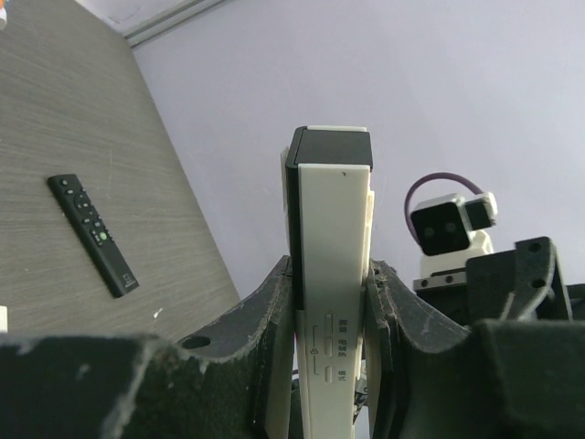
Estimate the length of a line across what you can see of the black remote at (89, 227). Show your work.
Physical span ≈ 14.9 cm
Edges: (59, 175), (127, 292)
Apparent span = √((127 − 59)² + (292 − 175)²) = 135 px
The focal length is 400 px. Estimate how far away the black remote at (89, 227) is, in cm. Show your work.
Depth = focal length × physical span / apparent span = 400 × 14.9 / 135 = 44.1 cm
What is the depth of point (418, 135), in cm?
82.0
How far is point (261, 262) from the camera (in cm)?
82.7
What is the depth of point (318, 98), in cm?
83.4
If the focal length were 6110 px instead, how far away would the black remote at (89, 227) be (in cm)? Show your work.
Depth = focal length × physical span / apparent span = 6110 × 14.9 / 135 = 674.4 cm
